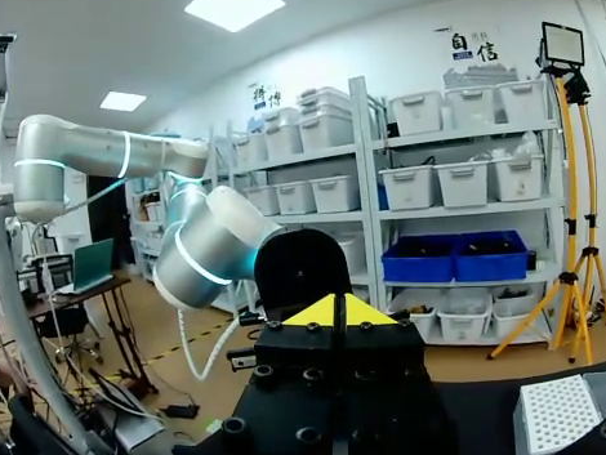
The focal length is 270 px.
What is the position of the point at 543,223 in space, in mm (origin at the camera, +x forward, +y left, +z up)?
(1370, -1682, -25)

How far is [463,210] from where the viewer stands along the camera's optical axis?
1.249 meters

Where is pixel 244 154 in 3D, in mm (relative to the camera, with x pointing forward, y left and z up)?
(2130, 489, 586)

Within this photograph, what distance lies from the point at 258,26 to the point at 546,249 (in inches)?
115.36

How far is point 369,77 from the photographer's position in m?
1.938

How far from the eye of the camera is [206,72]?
2739mm

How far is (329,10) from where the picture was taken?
1.744m

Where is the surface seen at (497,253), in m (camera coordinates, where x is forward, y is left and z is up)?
(1.298, -1.122, -0.182)

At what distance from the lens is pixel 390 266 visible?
152.1cm

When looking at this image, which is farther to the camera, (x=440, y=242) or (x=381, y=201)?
(x=440, y=242)

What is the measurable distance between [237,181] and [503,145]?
2.246 meters

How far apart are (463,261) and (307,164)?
1.445m

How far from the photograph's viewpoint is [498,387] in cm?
31.5

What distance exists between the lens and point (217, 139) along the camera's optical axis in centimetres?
231.9

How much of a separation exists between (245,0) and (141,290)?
12.607 ft

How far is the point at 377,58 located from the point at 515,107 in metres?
1.274

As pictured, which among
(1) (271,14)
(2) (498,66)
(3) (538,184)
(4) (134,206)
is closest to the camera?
(3) (538,184)

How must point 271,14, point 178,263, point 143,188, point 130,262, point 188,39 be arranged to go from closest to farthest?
point 178,263, point 271,14, point 188,39, point 143,188, point 130,262

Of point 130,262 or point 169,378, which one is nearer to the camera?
point 169,378

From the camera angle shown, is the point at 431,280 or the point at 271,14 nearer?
the point at 431,280

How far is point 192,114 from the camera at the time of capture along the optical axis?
10.912ft

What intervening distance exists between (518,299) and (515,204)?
28.82 inches

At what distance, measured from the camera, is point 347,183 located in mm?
1692
